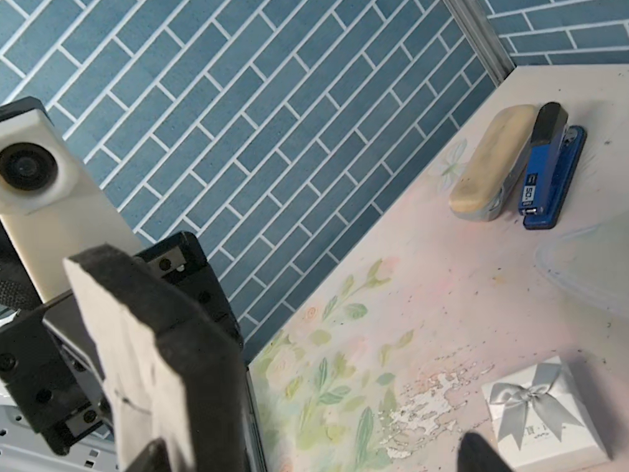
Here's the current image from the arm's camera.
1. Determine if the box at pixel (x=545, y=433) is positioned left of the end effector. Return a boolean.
false
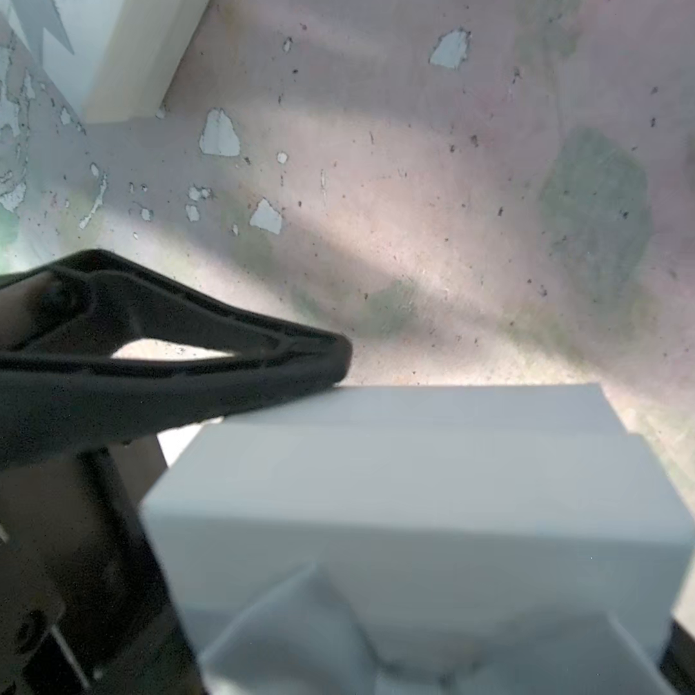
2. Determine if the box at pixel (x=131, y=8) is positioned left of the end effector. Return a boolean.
true
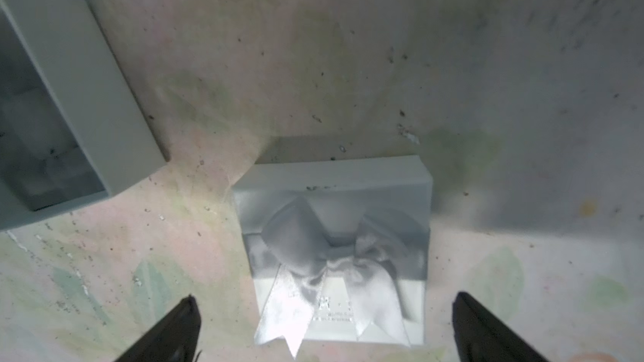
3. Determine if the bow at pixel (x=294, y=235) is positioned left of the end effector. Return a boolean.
true
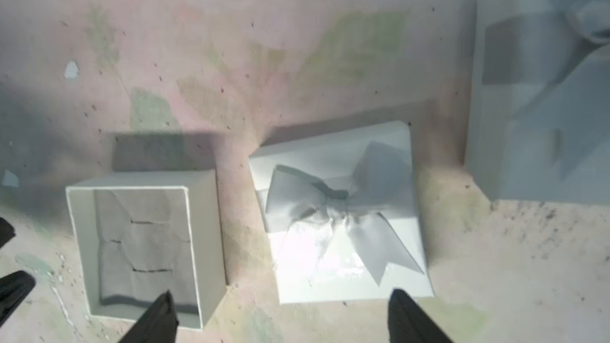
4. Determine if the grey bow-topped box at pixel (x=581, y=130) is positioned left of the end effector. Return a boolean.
false
